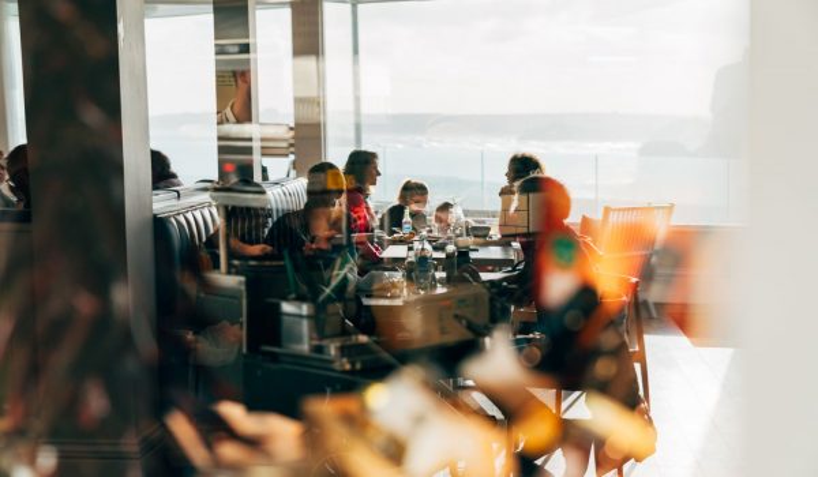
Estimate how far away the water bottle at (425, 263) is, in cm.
351.6
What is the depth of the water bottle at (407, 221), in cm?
553.9
